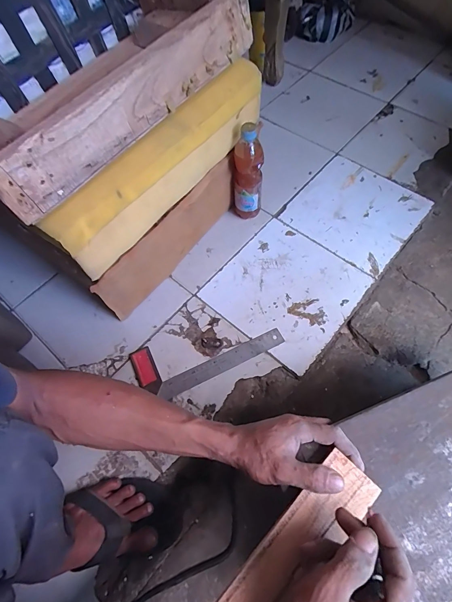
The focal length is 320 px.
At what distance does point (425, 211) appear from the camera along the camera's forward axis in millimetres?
804

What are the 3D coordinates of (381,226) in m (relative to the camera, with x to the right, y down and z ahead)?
(0.386, -0.184, 0.783)

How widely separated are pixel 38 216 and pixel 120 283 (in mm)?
189

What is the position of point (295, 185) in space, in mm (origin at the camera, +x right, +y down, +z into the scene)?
(186, -310, 848)

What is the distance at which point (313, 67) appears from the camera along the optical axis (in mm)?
1111

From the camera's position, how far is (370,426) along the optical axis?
373 mm

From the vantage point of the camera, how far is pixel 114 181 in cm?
48.4

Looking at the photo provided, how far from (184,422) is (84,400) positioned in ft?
0.379

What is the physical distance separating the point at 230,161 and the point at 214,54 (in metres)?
0.205

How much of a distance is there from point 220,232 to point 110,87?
424 mm

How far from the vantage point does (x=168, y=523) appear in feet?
1.738

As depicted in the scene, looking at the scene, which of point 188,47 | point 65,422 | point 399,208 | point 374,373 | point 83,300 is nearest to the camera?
point 65,422

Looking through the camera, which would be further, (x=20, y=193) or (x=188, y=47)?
(x=188, y=47)

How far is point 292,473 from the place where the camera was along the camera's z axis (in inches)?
12.90

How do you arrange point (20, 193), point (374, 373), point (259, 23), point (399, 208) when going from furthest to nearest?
point (259, 23) → point (399, 208) → point (374, 373) → point (20, 193)

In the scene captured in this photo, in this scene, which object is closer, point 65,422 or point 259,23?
point 65,422

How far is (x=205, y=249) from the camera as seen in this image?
30.77 inches

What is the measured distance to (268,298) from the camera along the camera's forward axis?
2.325 feet

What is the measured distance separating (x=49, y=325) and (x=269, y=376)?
0.498 meters

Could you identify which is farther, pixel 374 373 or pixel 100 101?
pixel 374 373

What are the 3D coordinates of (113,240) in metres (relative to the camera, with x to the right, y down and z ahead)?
(-0.190, -0.101, 0.530)

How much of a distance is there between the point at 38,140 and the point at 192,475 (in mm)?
568

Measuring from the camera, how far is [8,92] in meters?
0.517
